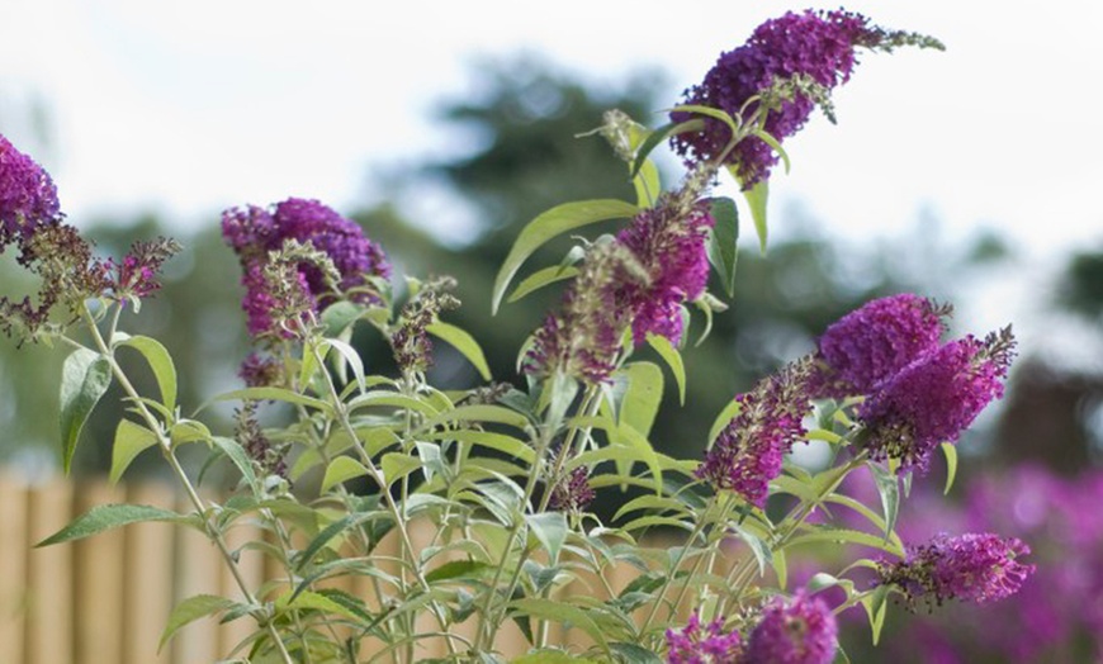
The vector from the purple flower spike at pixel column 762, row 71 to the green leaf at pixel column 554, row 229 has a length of 0.5 feet.
